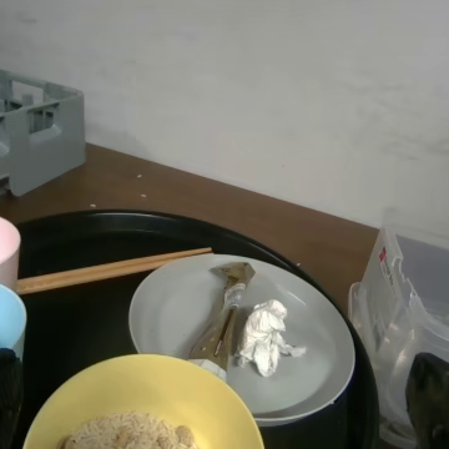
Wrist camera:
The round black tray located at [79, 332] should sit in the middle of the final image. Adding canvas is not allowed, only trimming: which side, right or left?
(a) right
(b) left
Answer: a
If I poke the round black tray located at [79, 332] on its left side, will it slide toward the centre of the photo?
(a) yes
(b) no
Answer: a
